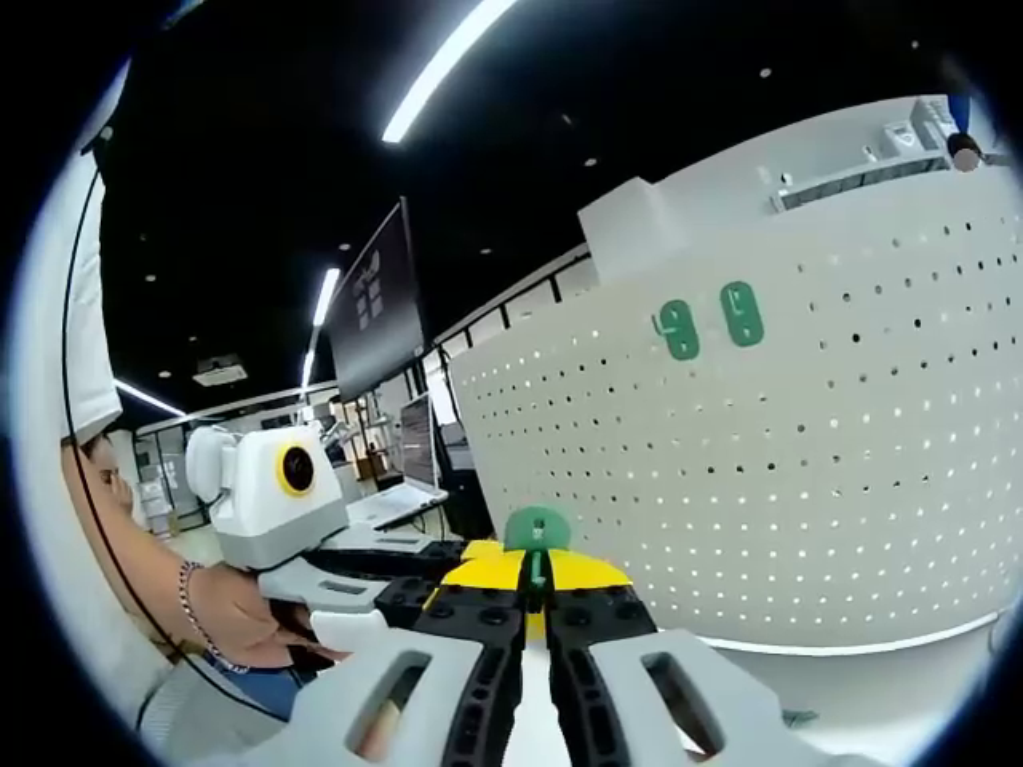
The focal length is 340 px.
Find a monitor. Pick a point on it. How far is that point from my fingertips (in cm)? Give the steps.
Where the fingertips would meet: pixel (557, 530), depth ≈ 12.8 cm
Monitor: pixel (417, 416), depth ≈ 88.1 cm
Ahead = object depth − fingertip depth = 88.1 − 12.8 = 75.3 cm
Right of the fingertips ≈ -31.3 cm
Down from the fingertips ≈ 0.9 cm
Distance = √(ahead² + right² + down²) = √(75.3² + (-31.3)² + 0.9²) = 81.6 cm
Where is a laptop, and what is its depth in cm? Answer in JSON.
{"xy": [381, 510], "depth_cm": 75.0}
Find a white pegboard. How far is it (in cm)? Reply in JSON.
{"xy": [808, 488], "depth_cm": 17.3}
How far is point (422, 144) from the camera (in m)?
1.784
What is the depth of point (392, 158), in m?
1.811
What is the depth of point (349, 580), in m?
0.112
